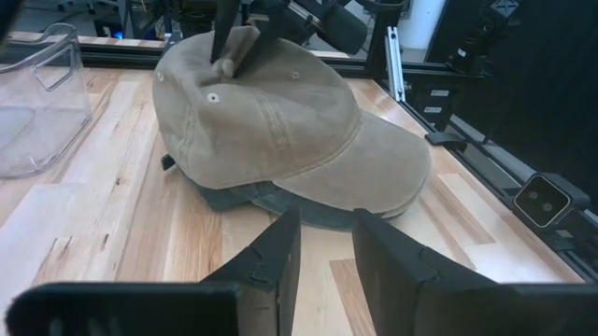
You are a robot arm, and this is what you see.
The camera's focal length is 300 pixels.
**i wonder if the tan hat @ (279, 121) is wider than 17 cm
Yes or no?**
no

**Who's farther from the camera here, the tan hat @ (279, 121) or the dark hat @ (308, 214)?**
the dark hat

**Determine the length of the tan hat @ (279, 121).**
26.5 cm

